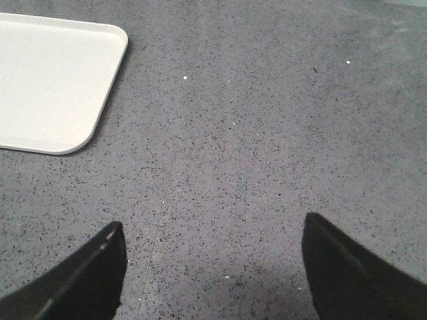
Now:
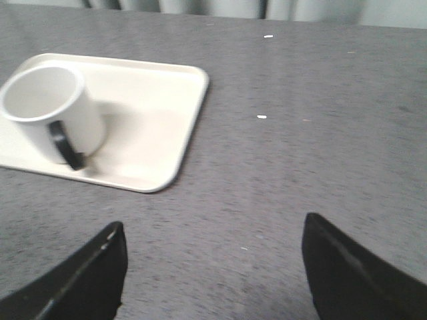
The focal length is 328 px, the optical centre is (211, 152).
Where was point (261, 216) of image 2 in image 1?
[180, 172]
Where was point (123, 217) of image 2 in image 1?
[33, 181]
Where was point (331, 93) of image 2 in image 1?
[252, 55]
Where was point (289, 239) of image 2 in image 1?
[206, 192]
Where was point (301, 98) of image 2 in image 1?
[224, 59]
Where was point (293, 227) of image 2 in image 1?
[211, 181]
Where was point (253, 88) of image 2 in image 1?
[177, 49]
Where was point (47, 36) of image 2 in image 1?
out of view
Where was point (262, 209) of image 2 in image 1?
[182, 165]
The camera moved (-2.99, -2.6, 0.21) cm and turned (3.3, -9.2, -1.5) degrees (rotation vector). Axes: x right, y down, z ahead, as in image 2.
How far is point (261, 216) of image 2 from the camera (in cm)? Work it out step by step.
Match in image 1: (180, 172)
Lens distortion: small
Corrected for the turn = (180, 172) rotated by (-3.3, 9.2, 1.5) degrees = (232, 191)
Parallax in x = 232 - 261 = -29 px
Pixels from centre = 232 - 211 = 21 px
Depth = (focal length * move right - pixels from centre * move ahead) / parallax = (328 * (-2.99) - 21 * 0.21) / (-29) = (-980.72 - 4.41) / (-29) = -985.13 / (-29) = 34.0 cm
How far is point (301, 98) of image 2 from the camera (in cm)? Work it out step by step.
Match in image 1: (224, 59)
Lens distortion: small
Corrected for the turn = (224, 59) rotated by (-3.3, 9.2, 1.5) degrees = (279, 79)
Parallax in x = 279 - 301 = -22 px
Pixels from centre = 279 - 211 = 68 px
Depth = (focal length * move right - pixels from centre * move ahead) / parallax = (328 * (-2.99) - 68 * 0.21) / (-22) = (-980.72 - 14.28) / (-22) = -995 / (-22) = 45.2 cm
